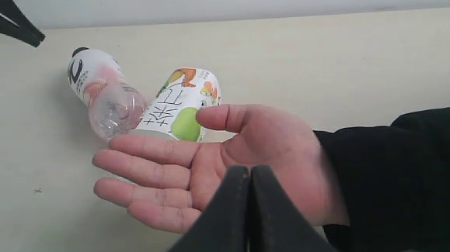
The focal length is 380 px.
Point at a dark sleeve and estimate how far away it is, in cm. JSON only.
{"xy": [418, 176], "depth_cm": 22.8}
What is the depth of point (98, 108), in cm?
42.7
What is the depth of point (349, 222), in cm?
23.9
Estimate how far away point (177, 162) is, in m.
0.272
